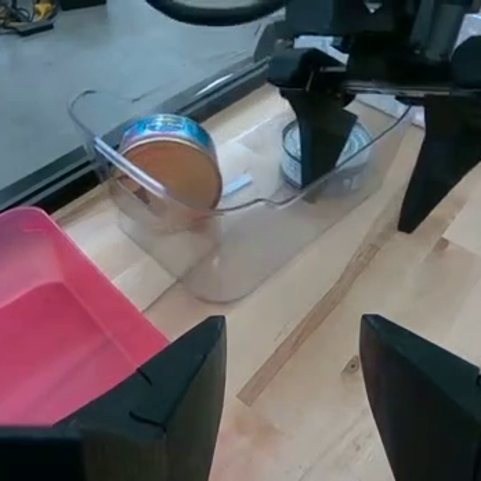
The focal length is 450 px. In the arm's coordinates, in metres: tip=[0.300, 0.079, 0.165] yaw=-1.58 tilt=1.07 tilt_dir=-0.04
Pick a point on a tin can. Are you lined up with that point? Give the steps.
Tin can: at (166, 144)
Spot straight below the gripper: below the image
Error right in the image ≈ -0.062 m
Error up in the image ≈ 0.174 m
Image right, in the arm's axes = (cos(yaw), sin(yaw)) = (cos(-1.58), sin(-1.58)) = (-0.009, -1.000)
Image up, in the arm's axes = (-sin(yaw), cos(yaw)) = (1.000, -0.009)
Move = error right * image right + error up * image up = -0.062 * (-0.009, -1.000) + 0.174 * (1.000, -0.009) = (0.175, 0.060) m
Goal = tip + move = (0.300, 0.079) + (0.175, 0.060) = (0.475, 0.139) m
Length of the move = sqrt(0.175^2 + 0.060^2) = 0.185 m
Lined up (within 0.02 m)? 0.185 >= 0.02, so no
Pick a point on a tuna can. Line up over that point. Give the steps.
Tuna can: at (344, 181)
Spot straight below the gripper: below the image
Error right in the image ≈ 0.065 m
Error up in the image ≈ 0.212 m
Image right, in the arm's axes = (cos(yaw), sin(yaw)) = (cos(-1.58), sin(-1.58)) = (-0.009, -1.000)
Image up, in the arm's axes = (-sin(yaw), cos(yaw)) = (1.000, -0.009)
Move = error right * image right + error up * image up = 0.065 * (-0.009, -1.000) + 0.212 * (1.000, -0.009) = (0.211, -0.067) m
Goal = tip + move = (0.300, 0.079) + (0.211, -0.067) = (0.511, 0.012) m
Length of the move = sqrt(0.211^2 + (-0.067)^2) = 0.221 m
Lined up before the move (within 0.02 m)? 0.221 >= 0.02, so no
